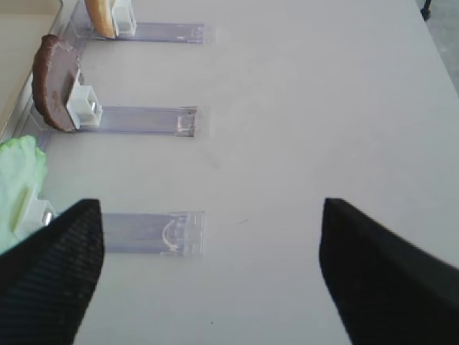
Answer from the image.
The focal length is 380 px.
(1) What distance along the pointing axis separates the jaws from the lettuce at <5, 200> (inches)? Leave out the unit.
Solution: 5.3
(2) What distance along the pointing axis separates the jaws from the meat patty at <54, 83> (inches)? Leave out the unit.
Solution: 9.4
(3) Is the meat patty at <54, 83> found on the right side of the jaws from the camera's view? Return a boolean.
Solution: False
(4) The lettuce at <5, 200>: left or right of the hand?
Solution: left
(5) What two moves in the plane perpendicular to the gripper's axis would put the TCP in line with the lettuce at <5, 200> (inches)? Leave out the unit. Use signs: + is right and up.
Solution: (-5.7, -2.7)
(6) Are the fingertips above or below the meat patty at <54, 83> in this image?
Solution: Below
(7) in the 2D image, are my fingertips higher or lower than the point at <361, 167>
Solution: Lower
